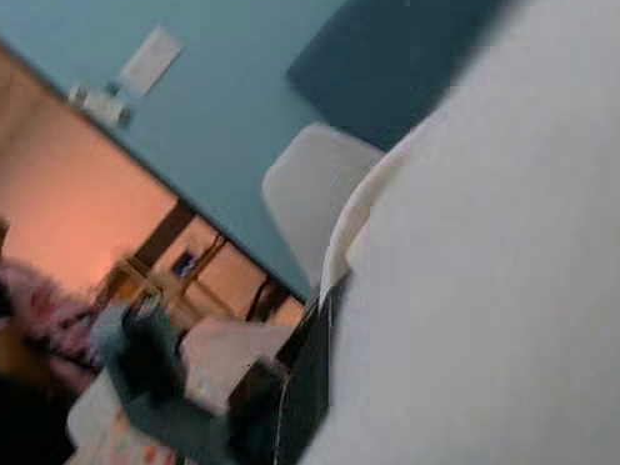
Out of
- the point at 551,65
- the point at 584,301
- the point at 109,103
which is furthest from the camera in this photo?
the point at 109,103

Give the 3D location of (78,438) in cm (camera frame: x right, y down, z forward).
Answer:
(-45.8, 40.6, 102.3)

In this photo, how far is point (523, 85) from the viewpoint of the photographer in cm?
7.8

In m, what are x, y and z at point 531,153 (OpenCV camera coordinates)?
(0.031, -0.011, 0.068)

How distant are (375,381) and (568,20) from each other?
0.218 ft

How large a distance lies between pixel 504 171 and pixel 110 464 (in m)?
1.048

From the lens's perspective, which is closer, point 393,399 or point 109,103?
point 393,399

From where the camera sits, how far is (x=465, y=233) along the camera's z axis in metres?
0.072

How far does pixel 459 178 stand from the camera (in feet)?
0.259

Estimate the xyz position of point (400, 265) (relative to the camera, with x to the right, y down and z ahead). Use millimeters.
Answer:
(15, 5, 81)

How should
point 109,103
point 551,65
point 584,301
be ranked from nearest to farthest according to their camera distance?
point 584,301 → point 551,65 → point 109,103

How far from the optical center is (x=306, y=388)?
0.080 m

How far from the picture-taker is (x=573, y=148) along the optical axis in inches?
2.50

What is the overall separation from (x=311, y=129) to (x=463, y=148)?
1108 mm

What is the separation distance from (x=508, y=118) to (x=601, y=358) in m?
0.038

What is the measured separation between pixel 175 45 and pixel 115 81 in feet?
0.560

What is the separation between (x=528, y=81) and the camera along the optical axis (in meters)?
0.079

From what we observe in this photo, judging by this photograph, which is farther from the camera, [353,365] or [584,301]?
[353,365]

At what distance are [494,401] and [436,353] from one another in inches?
0.40

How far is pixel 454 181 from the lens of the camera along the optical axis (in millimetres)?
80

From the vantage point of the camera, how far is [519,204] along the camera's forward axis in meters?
0.066

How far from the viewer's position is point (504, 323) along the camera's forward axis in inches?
2.34

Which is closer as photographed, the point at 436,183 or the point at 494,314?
the point at 494,314
